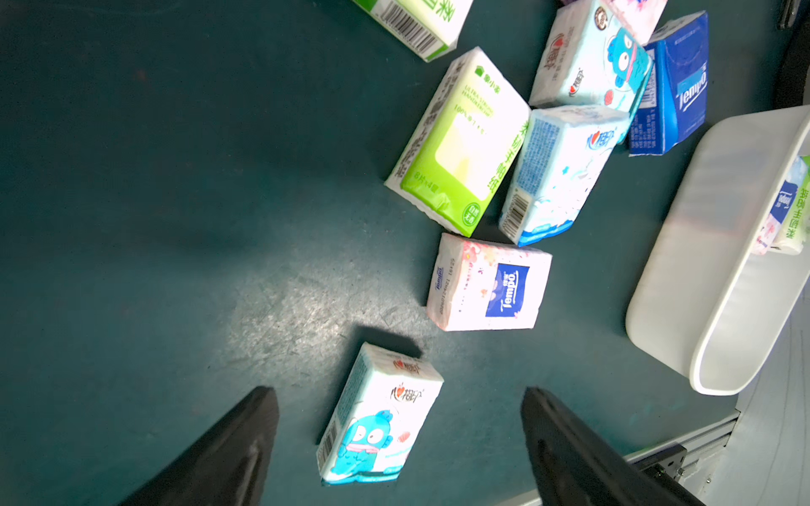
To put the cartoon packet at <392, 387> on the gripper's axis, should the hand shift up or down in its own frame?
Down
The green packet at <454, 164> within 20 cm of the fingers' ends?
Yep
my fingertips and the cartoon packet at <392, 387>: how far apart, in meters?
0.068 m
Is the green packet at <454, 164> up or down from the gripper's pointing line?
Up
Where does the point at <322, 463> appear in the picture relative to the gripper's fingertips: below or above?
Below
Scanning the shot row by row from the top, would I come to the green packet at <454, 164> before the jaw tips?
Yep
